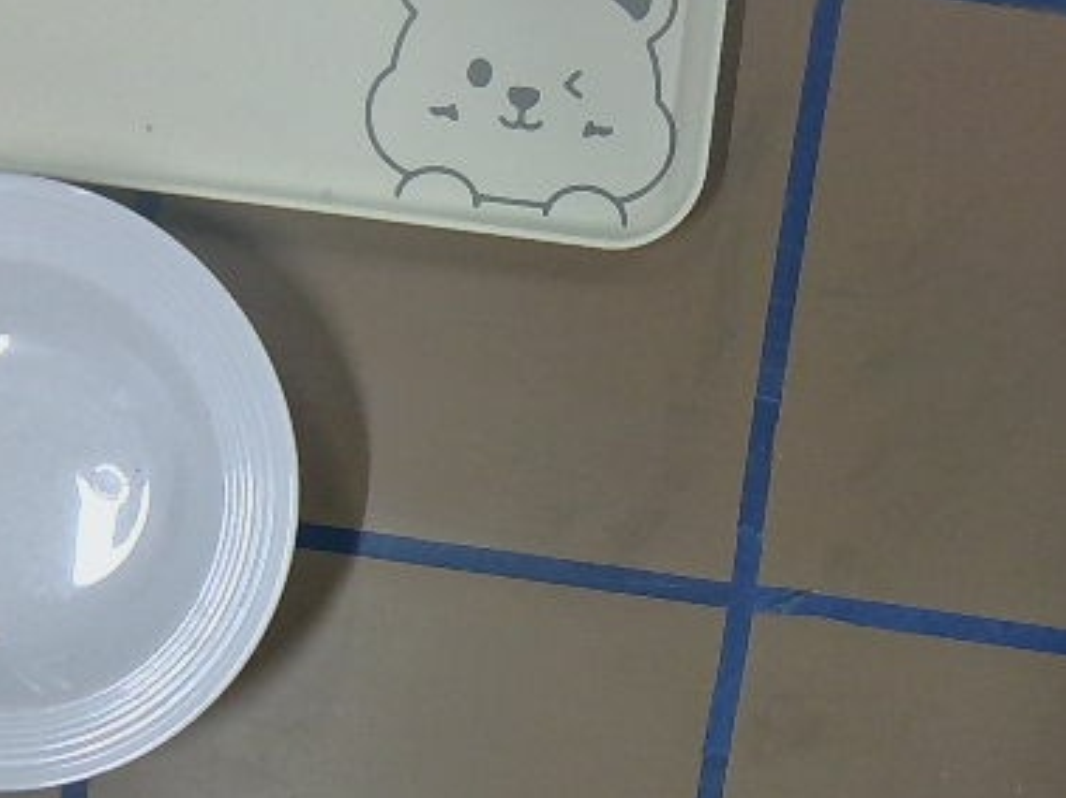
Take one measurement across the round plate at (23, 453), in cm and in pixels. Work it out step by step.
True span ≈ 22.3 cm
Edge pixels: (22, 178), (22, 788)
Span in the image = 788 - 178 = 610 px
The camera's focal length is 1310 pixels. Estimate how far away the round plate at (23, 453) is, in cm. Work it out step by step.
Depth = focal length · true span / span in the image = 1310 · 22.3 / 610 = 47.9 cm
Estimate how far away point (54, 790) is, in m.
0.51
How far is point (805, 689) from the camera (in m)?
0.51
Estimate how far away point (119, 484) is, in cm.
49.7
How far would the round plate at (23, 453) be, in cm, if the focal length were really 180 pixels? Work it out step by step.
Depth = focal length · true span / span in the image = 180 · 22.3 / 610 = 6.6 cm
